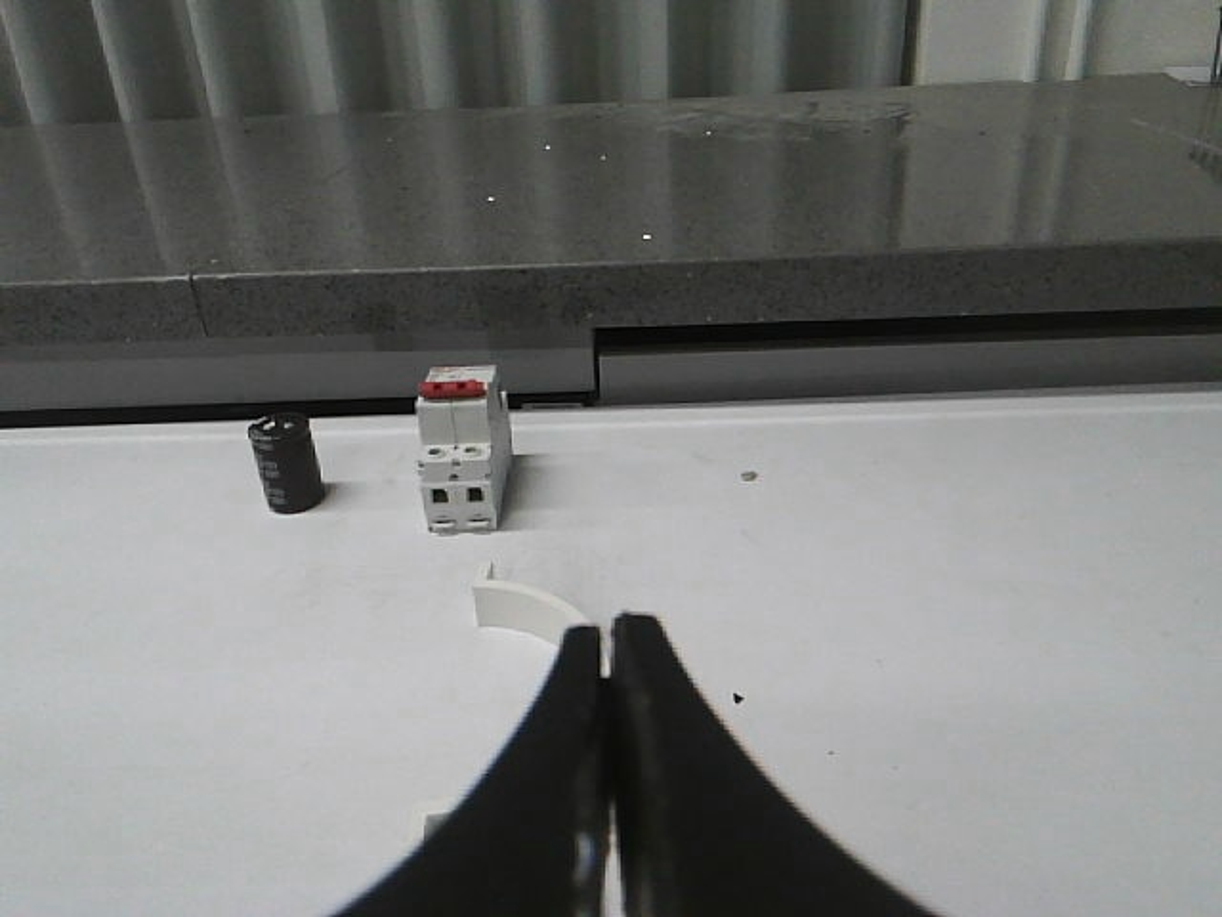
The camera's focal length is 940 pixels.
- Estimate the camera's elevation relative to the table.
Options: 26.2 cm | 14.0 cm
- 26.2 cm
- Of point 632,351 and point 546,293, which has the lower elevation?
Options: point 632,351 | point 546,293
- point 632,351
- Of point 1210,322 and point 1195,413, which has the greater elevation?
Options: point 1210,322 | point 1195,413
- point 1210,322
